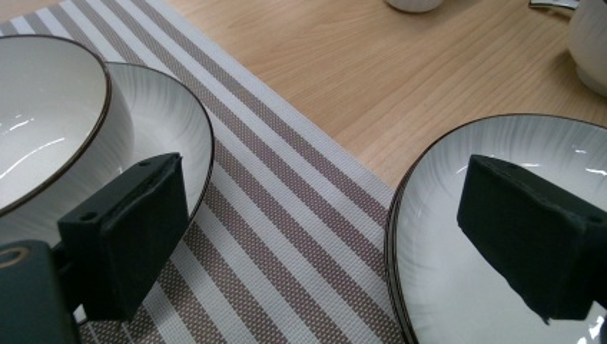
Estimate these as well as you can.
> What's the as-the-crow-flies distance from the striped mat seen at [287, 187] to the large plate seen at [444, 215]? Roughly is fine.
~9 cm
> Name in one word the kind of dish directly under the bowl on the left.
Plate
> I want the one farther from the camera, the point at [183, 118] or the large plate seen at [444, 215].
the point at [183, 118]
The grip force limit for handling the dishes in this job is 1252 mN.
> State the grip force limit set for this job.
The grip force limit is 1252 mN.
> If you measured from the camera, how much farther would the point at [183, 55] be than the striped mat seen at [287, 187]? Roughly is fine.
~7 cm
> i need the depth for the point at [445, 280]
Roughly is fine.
~15 cm
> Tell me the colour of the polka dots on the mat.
The mat has grey-brown and pale stripes, not polka dots.
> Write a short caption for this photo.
Two dark gripper fingers reach over dark-rimmed white dishes on a wooden table with a striped mat.
